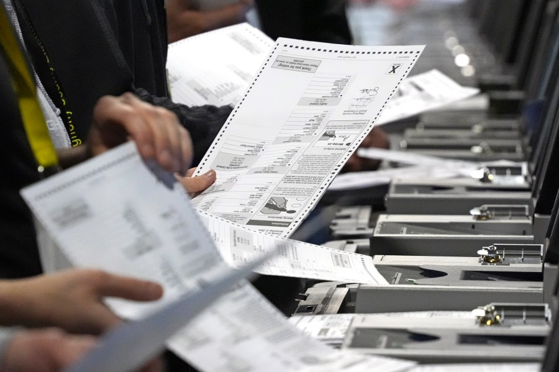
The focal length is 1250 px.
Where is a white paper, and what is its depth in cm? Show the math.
Location: (299, 129)
Opposite edges: (218, 215), (375, 47)
Span in pixels = √((375 - 218)² + (215 - 47)²) = 230 px
Actual span ≈ 30.0 cm
Depth = focal length · actual span / span in pixels = 1250 · 30.0 / 230 = 163.0 cm
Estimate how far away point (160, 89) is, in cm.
201.3
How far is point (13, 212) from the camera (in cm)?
136.1
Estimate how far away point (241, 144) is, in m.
1.634
